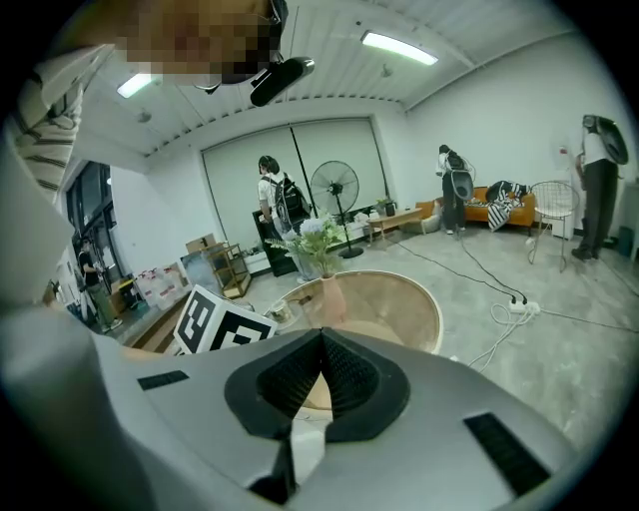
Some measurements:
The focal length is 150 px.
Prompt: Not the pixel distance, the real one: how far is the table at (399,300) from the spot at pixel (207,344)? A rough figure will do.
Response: Approximately 2 feet.

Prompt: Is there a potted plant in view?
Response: yes

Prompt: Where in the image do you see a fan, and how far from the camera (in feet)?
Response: (334,195), 7 feet

